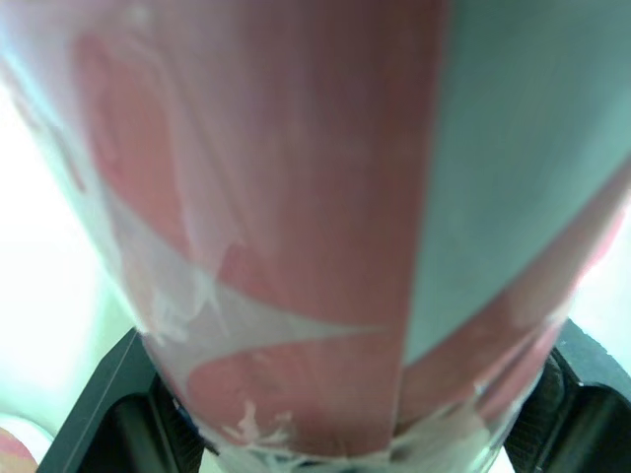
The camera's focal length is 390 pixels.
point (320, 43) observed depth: 5 centimetres
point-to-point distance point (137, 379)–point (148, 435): 1 centimetre
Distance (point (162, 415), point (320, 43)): 6 centimetres
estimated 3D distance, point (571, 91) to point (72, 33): 7 centimetres
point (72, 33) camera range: 5 centimetres
